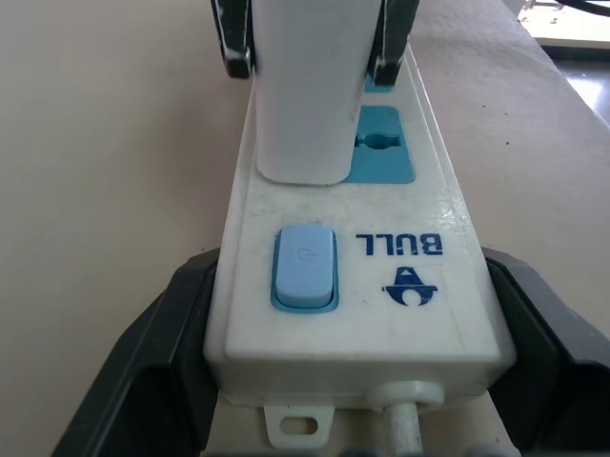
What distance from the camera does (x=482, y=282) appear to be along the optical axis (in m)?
0.077

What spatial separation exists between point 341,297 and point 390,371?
0.65 inches

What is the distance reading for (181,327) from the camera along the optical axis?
0.065 meters

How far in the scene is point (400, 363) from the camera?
0.069 m

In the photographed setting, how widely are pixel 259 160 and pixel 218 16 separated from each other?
1.37 inches

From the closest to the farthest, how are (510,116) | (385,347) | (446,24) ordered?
(385,347), (510,116), (446,24)

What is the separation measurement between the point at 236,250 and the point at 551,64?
0.719 ft

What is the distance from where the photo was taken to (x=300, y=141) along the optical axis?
0.085 meters

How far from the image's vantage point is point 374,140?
0.108m

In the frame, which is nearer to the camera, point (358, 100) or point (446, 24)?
point (358, 100)

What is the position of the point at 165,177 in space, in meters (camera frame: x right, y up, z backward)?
(-0.052, 0.019, -0.138)

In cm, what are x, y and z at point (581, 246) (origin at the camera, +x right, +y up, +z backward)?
(9.7, -0.6, -13.0)

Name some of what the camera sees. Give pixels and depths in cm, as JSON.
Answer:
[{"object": "power strip", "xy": [354, 277], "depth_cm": 7.8}]

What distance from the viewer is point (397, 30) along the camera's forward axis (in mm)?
68

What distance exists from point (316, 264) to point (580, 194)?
0.129 meters

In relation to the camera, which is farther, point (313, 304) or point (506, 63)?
point (506, 63)

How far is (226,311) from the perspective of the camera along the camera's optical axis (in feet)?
0.235

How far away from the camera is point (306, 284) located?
73 millimetres
